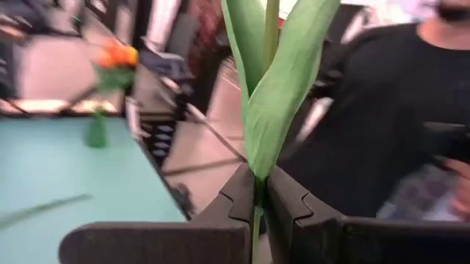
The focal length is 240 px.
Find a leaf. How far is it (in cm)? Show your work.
Position in the image: (277, 96)
Opposite edges: (264, 75), (305, 94)
Size in the image = √((305 − 264)² + (94 − 75)²) = 45 px
Real size ≈ 1.7 cm
Distance from the camera = focal length × real size ÷ size in the image = 240 × 1.7 ÷ 45 = 9.1 cm
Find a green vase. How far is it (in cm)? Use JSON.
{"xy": [95, 135], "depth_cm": 71.7}
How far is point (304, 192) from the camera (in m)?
0.08
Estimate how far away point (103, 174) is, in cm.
64.1
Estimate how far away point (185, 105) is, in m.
1.04
